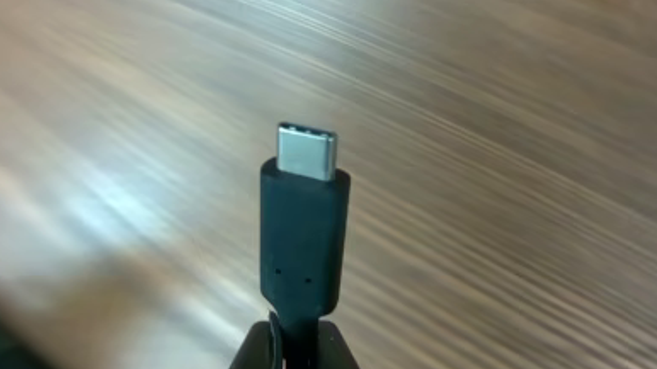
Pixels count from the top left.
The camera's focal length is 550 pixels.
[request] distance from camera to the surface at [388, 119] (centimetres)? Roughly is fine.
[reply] 29cm.
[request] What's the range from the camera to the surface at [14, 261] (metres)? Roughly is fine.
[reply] 0.40m.
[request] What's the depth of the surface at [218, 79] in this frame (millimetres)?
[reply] 325mm.
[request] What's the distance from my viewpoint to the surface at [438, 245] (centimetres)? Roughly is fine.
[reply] 29cm.
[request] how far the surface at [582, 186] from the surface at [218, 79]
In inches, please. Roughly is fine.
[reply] 8in.
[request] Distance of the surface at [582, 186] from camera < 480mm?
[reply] Yes.
